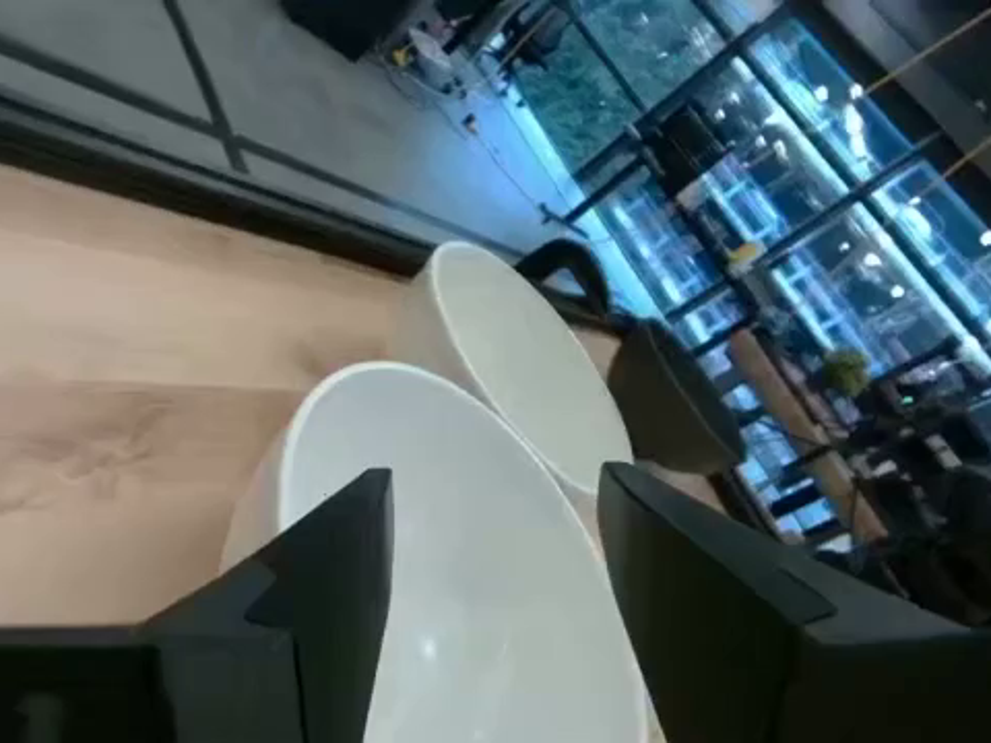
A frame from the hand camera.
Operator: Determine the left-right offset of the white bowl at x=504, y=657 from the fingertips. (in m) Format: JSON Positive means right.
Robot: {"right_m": 0.016}
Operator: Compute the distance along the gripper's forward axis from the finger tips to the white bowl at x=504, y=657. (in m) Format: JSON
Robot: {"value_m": 0.092}
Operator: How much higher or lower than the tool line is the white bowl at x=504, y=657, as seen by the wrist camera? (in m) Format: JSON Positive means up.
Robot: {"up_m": -0.119}
